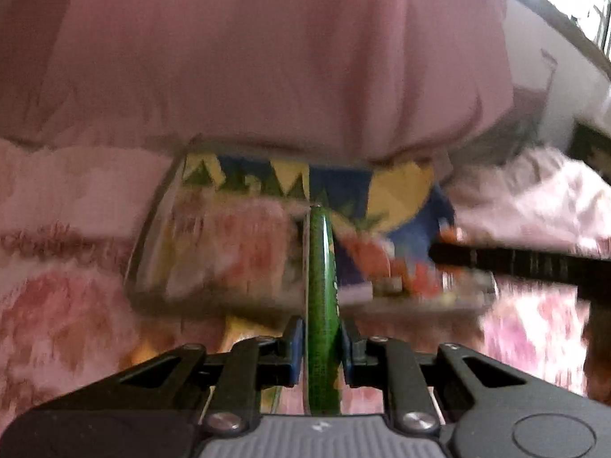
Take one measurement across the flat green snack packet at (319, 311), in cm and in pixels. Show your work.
Actual size ~ 1.3 cm
Edge pixels: (307, 311), (338, 311)
Size in pixels = 338 - 307 = 31 px
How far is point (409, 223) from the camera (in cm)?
44.0
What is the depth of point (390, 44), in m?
0.450
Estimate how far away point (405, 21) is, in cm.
43.9
